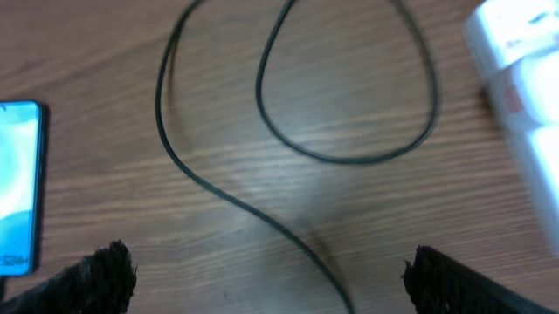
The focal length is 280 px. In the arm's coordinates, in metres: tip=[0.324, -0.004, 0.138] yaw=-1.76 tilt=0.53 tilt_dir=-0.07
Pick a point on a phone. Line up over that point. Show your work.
Phone: pixel (22, 113)
Going straight down, the gripper lands at: (289, 213)
Error right in the image: about -0.248 m
Error up in the image: about 0.087 m
Image right, in the arm's axes = (cos(yaw), sin(yaw)) = (cos(-1.76), sin(-1.76)) = (-0.188, -0.982)
Image up, in the arm's axes = (-sin(yaw), cos(yaw)) = (0.982, -0.188)
Move = error right * image right + error up * image up = -0.248 * (-0.188, -0.982) + 0.087 * (0.982, -0.188) = (0.132, 0.227) m
Goal = tip + move = (0.324, -0.004) + (0.132, 0.227) = (0.456, 0.223) m
Length of the move = sqrt(0.132^2 + 0.227^2) = 0.263 m
Lined up before the move (within 0.02 m)? 0.263 >= 0.02, so no
